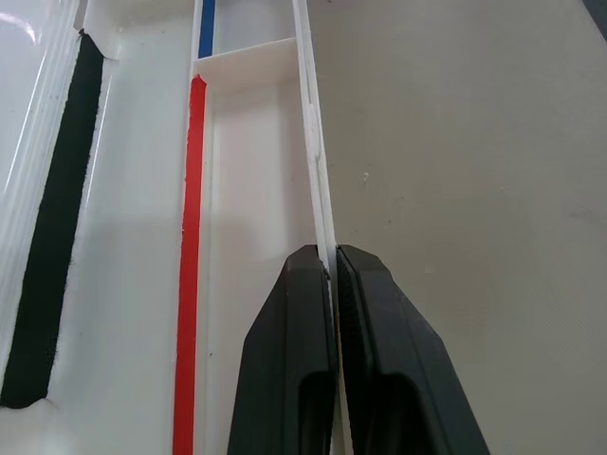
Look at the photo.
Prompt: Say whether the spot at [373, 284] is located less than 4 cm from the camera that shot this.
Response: No.

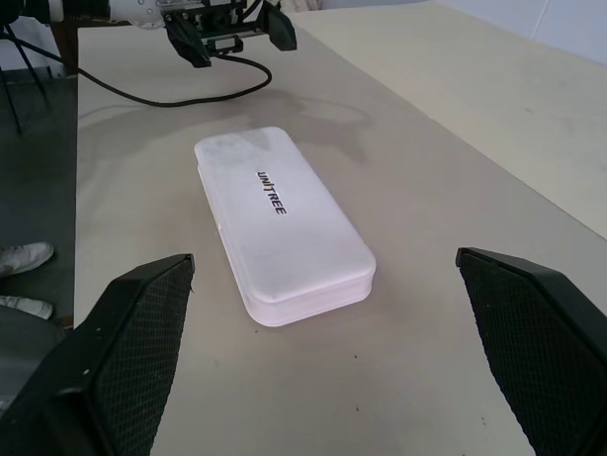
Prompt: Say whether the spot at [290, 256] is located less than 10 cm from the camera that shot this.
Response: No.

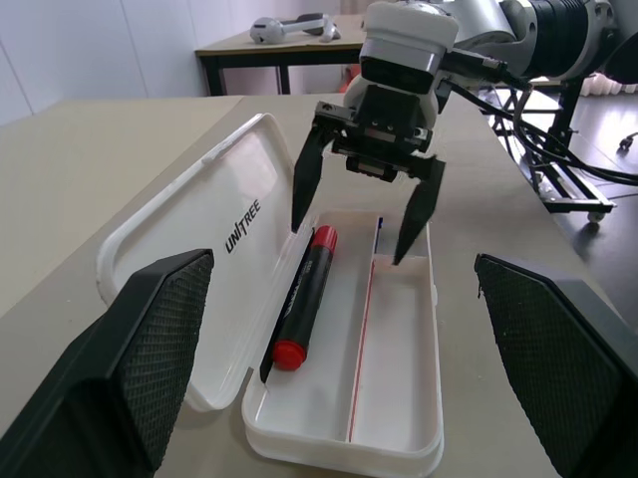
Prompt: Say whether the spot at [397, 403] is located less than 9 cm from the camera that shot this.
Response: No.

